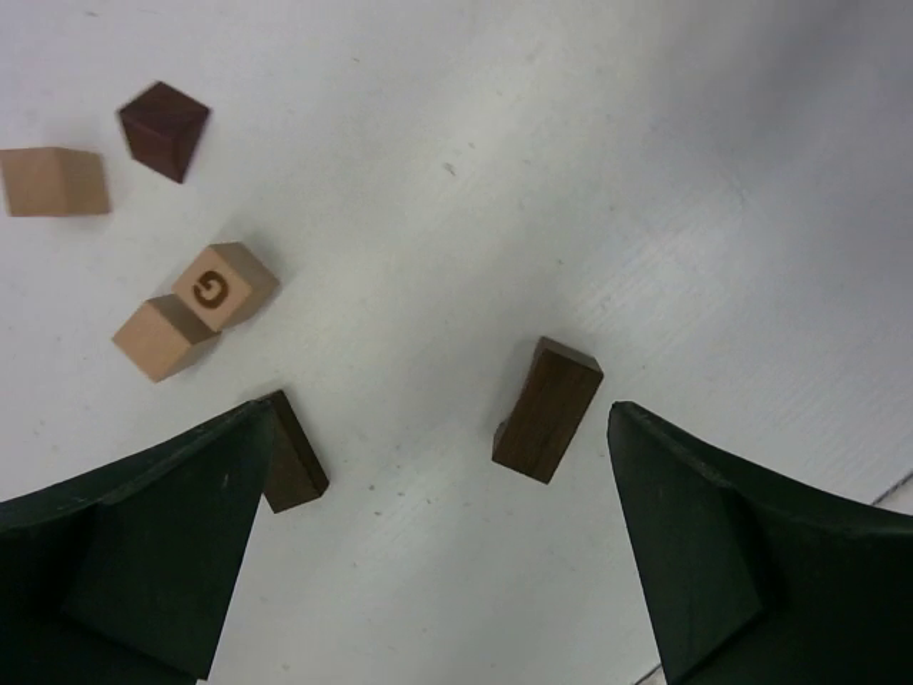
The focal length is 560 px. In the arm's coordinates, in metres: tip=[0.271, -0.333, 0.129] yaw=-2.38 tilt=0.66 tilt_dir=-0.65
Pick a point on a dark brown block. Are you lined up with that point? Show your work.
Dark brown block: pixel (163, 122)
Going straight down, the gripper lands at: (478, 345)
Error right in the image ≈ -0.145 m
Error up in the image ≈ 0.105 m
Image right, in the arm's axes = (cos(yaw), sin(yaw)) = (cos(-2.38), sin(-2.38)) = (-0.724, -0.690)
Image up, in the arm's axes = (-sin(yaw), cos(yaw)) = (0.690, -0.724)
Move = error right × image right + error up × image up = -0.145 × (-0.724, -0.690) + 0.105 × (0.690, -0.724) = (0.177, 0.024) m
New position = tip + move = (0.271, -0.333) + (0.177, 0.024) = (0.448, -0.309) m
Length of the move = √(0.177² + 0.024²) = 0.179 m
Lined up (within 0.02 m)? 0.179 ≥ 0.02, so no
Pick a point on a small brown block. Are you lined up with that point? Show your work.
Small brown block: pixel (534, 438)
Going straight down, the gripper lands at: (478, 345)
Error right in the image ≈ 0.029 m
Error up in the image ≈ -0.039 m
Image right, in the arm's axes = (cos(yaw), sin(yaw)) = (cos(-2.38), sin(-2.38)) = (-0.724, -0.690)
Image up, in the arm's axes = (-sin(yaw), cos(yaw)) = (0.690, -0.724)
Move = error right × image right + error up × image up = 0.029 × (-0.724, -0.690) + (-0.039) × (0.690, -0.724) = (-0.048, 0.008) m
New position = tip + move = (0.271, -0.333) + (-0.048, 0.008) = (0.223, -0.325) m
Length of the move = √((-0.048)² + 0.008²) = 0.049 m
Lined up (within 0.02 m)? 0.049 ≥ 0.02, so no
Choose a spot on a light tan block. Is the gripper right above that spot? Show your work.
Light tan block: pixel (49, 181)
Going straight down, the gripper lands at: (478, 345)
Error right in the image ≈ -0.194 m
Error up in the image ≈ 0.077 m
Image right, in the arm's axes = (cos(yaw), sin(yaw)) = (cos(-2.38), sin(-2.38)) = (-0.724, -0.690)
Image up, in the arm's axes = (-sin(yaw), cos(yaw)) = (0.690, -0.724)
Move = error right × image right + error up × image up = -0.194 × (-0.724, -0.690) + 0.077 × (0.690, -0.724) = (0.194, 0.078) m
New position = tip + move = (0.271, -0.333) + (0.194, 0.078) = (0.465, -0.255) m
Length of the move = √(0.194² + 0.078²) = 0.209 m
Lined up (within 0.02 m)? 0.209 ≥ 0.02, so no
